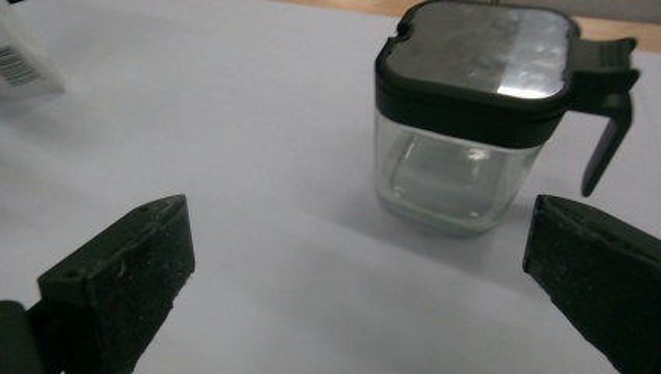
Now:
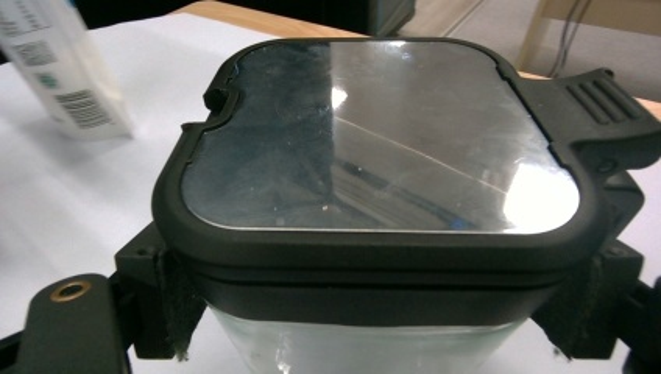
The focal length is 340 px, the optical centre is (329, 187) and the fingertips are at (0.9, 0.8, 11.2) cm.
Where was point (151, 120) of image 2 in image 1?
[82, 75]
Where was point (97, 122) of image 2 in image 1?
[26, 78]
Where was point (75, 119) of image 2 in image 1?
[6, 76]
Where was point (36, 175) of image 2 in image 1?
out of view
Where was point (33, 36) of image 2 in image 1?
out of view
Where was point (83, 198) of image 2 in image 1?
[41, 147]
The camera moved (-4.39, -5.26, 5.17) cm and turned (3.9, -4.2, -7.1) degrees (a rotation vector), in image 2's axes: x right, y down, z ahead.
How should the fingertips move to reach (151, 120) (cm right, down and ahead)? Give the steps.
Same point in image 1: (82, 75)
Lens distortion: small
Without the rotation = (82, 75) rotated by (-3.9, 4.2, 7.1) degrees = (136, 79)
Disparity in y = 79 - 120 = -41 px
Pixels from centre = 79 - 187 = -108 px
Depth = (focal length * move down - pixels from centre * move ahead) / disparity = (340 * (-5.26) - (-108) * 5.17) / (-41) = (-1788.4 - (-558.36)) / (-41) = -1230.04 / (-41) = 30.0 cm
Right of the camera = (x - centre x) * depth / focal length = (151 - 329) * 30.0 / 340 = -15.7 cm
Down from the camera = (y - centre y) * depth / focal length = (120 - 187) * 30.0 / 340 = -5.9 cm
From the fingertips = (right, down, depth) - fingertips = (-15.7, -5.9, 30.0) - (0.9, 0.8, 11.2) = (-16.6, -6.7, 18.8) cm
Between the fingers? no
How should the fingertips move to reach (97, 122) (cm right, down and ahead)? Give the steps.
Same point in image 1: (26, 78)
Lens distortion: small
Without the rotation = (26, 78) rotated by (-3.9, 4.2, 7.1) degrees = (87, 76)
Disparity in y = 76 - 122 = -46 px
Pixels from centre = 76 - 187 = -111 px
Depth = (focal length * move down - pixels from centre * move ahead) / disparity = (340 * (-5.26) - (-111) * 5.17) / (-46) = (-1788.4 - (-573.87)) / (-46) = -1214.53 / (-46) = 26.4 cm
Right of the camera: about -18.2 cm
Down from the camera: about -5.2 cm
From the fingertips = (right, down, depth) - fingertips = (-18.2, -5.2, 26.4) - (0.9, 0.8, 11.2) = (-19.1, -6.0, 15.2) cm
Between the fingers? no
